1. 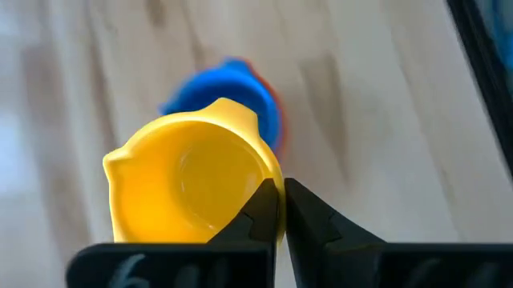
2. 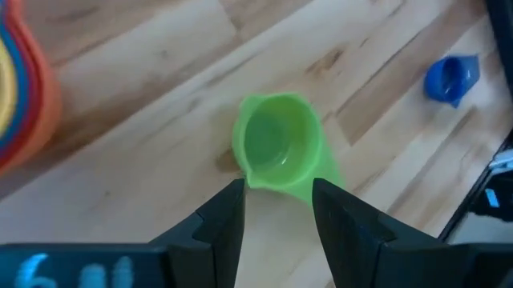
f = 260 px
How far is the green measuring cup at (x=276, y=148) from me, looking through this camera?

~20.7 centimeters

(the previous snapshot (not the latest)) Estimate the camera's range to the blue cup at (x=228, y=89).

~18.0 centimeters

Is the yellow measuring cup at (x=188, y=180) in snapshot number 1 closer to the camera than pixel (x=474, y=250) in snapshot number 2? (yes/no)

no

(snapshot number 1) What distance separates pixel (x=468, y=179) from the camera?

~20.7 centimeters

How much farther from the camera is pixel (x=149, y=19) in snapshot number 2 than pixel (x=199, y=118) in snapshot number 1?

6.3 centimeters

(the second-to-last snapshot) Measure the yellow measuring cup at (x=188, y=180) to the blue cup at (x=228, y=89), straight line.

~7.7 centimeters

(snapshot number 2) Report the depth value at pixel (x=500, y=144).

~39.4 centimeters

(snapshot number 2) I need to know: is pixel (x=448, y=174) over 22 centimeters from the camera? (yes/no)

yes

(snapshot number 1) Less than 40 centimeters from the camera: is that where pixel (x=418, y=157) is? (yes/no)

yes

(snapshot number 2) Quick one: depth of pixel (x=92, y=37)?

~15.4 centimeters

